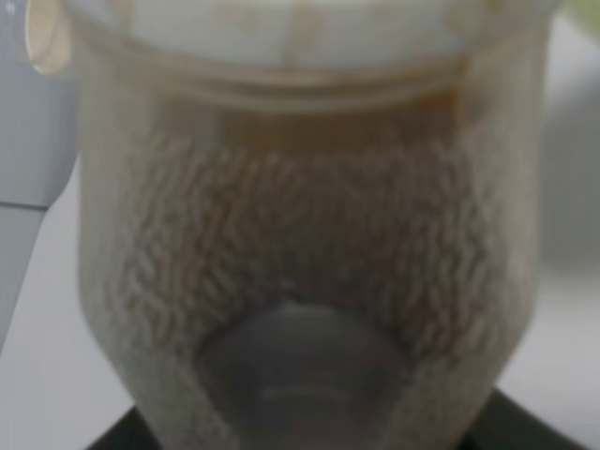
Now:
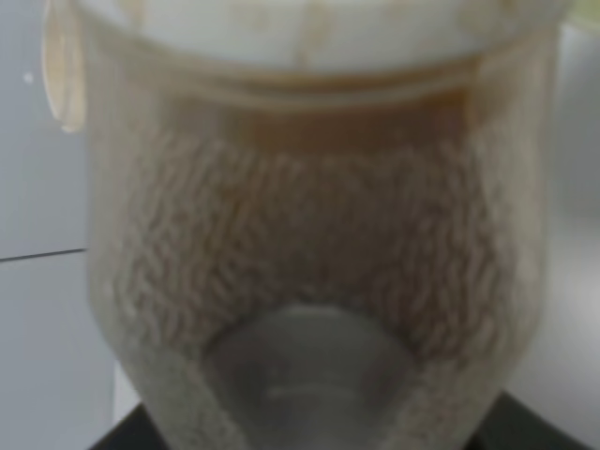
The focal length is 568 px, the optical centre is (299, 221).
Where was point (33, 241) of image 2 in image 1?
out of view
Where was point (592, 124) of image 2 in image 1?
[582, 153]
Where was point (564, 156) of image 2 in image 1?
[552, 177]
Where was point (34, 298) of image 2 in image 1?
out of view
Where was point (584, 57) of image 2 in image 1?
[587, 95]
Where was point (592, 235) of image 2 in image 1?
[563, 249]
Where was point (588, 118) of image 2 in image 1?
[580, 147]
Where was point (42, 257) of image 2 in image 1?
out of view
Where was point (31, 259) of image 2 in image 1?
out of view
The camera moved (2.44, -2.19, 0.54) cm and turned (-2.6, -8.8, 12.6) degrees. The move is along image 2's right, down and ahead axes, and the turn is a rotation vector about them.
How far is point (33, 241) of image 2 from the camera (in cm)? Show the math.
In image 1: out of view, so can't triangulate
Depth by eye ≈ 48.1 cm
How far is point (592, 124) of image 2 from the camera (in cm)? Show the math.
In image 1: (582, 153)
Lens distortion: small
Corrected for the turn = (582, 153) rotated by (2.6, 8.8, -12.6) degrees = (676, 42)
Parallax in x = 676 − 592 = 84 px
Pixels from centre = 676 − 299 = 377 px
Depth = (focal length × move right − pixels from centre × move ahead) ÷ parallax = (568 × 2.44 − 377 × 0.54) ÷ 84 = (1385.92 − 203.58) ÷ 84 = 1182.34 ÷ 84 = 14.1 cm
